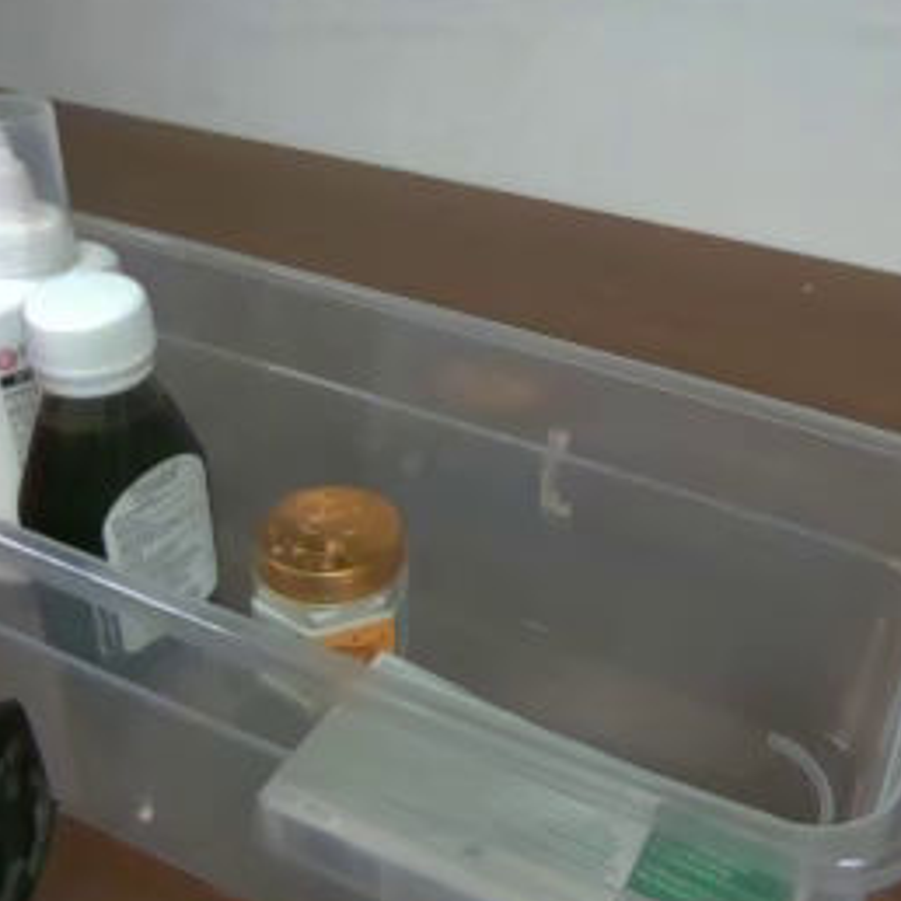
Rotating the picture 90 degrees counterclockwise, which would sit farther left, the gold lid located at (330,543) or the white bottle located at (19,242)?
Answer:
the white bottle
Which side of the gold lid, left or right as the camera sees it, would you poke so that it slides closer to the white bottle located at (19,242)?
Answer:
right
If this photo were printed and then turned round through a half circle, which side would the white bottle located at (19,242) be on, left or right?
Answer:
right
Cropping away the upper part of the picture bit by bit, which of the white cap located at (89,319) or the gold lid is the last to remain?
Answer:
the gold lid
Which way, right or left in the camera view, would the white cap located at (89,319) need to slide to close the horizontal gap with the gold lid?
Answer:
right
